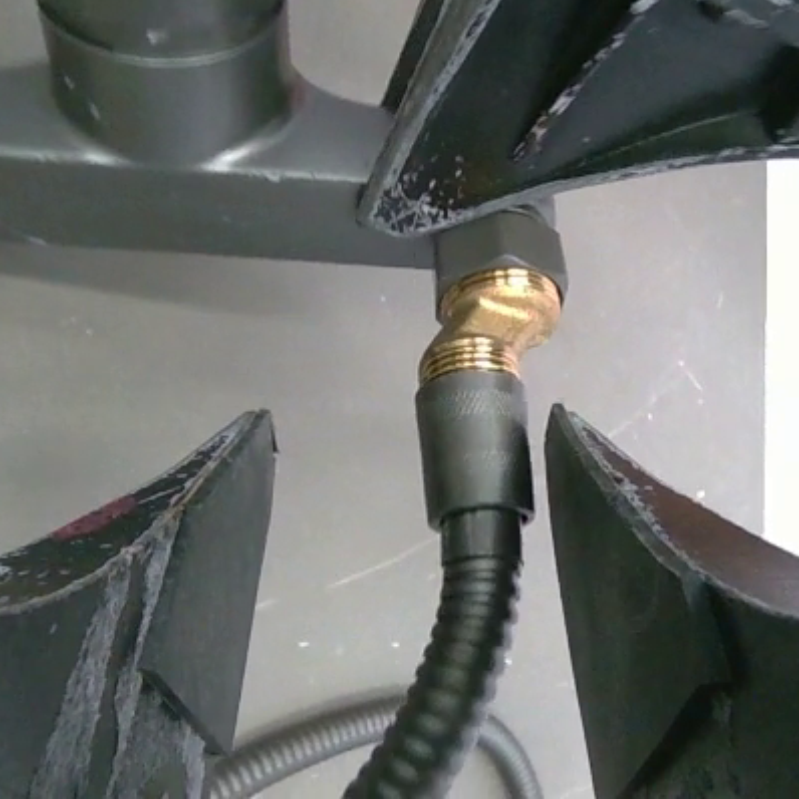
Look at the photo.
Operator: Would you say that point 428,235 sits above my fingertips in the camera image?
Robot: Yes.
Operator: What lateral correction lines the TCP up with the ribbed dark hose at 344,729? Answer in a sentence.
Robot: The lateral offset of the ribbed dark hose at 344,729 from the gripper fingertips is 2.9 cm to the left.
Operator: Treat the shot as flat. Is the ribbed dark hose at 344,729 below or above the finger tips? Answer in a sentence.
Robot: The ribbed dark hose at 344,729 appears below the finger tips in the shot.
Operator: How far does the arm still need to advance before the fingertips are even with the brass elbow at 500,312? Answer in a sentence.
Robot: Moving straight along its axis, the tool tip reaches the level of the brass elbow at 500,312 after 2.1 cm.
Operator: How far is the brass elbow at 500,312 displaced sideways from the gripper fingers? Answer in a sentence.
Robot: The TCP must translate sideways to align with the brass elbow at 500,312, by 1.7 cm to the right.
